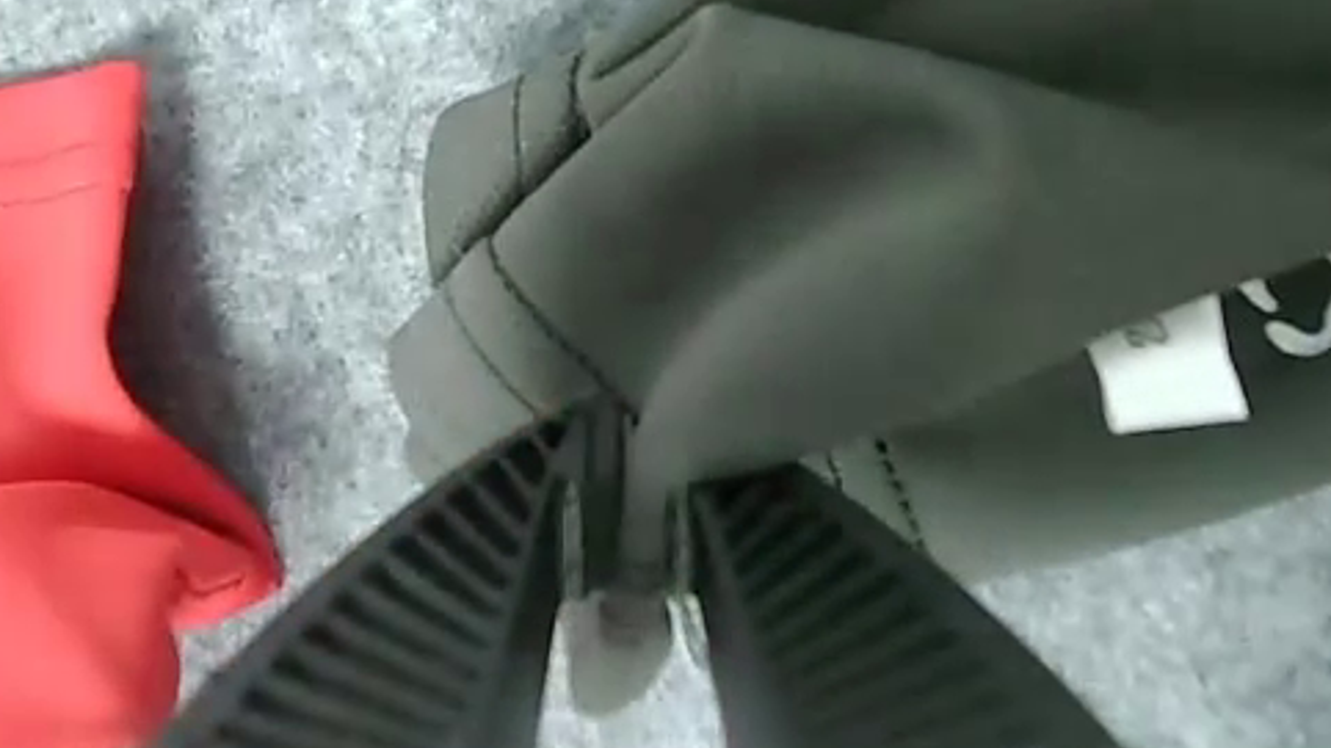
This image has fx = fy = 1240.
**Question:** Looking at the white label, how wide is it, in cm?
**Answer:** 1.4 centimetres

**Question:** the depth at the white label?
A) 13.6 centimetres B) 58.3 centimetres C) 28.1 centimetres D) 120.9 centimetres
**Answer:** A) 13.6 centimetres

